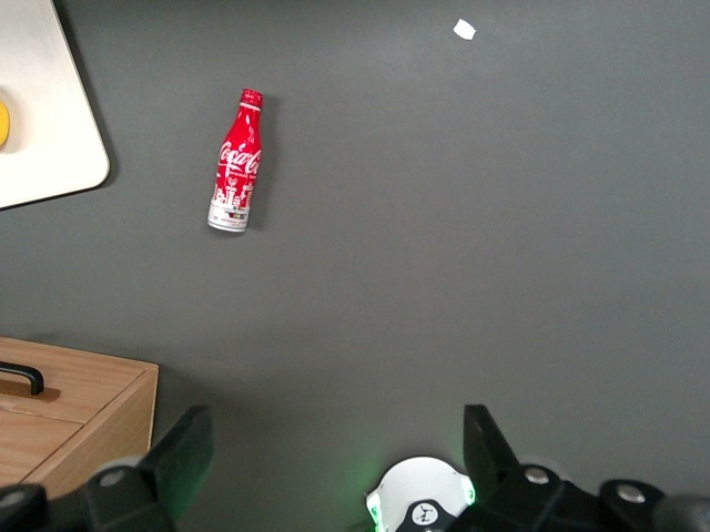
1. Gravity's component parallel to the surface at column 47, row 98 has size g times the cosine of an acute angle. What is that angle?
About 88°
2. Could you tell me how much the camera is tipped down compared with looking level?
About 78°
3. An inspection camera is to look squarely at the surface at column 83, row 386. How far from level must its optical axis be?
About 5°
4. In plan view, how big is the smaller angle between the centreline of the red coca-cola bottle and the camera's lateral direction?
About 75°
